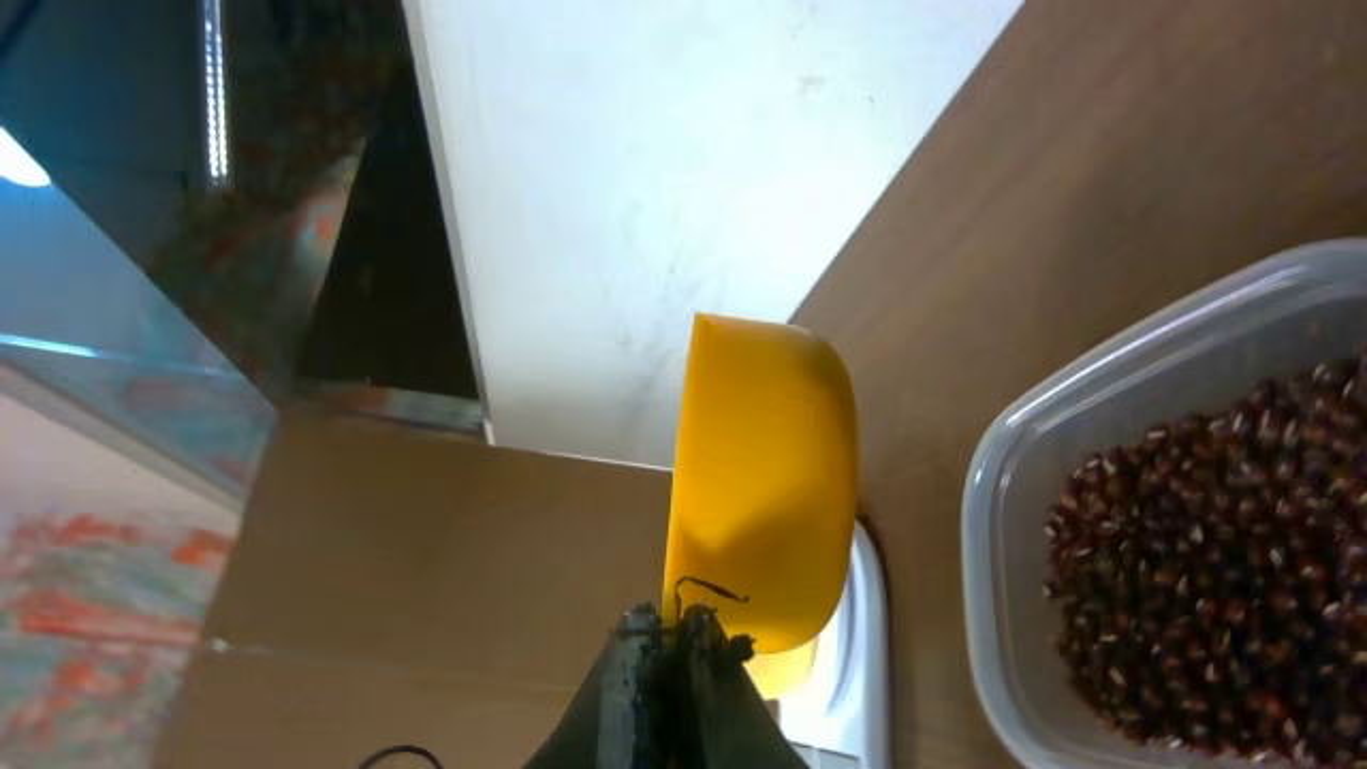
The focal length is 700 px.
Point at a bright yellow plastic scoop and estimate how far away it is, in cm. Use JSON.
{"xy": [765, 456], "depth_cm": 10.9}
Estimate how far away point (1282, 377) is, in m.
0.17
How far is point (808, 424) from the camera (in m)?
0.11
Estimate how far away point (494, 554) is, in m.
1.24
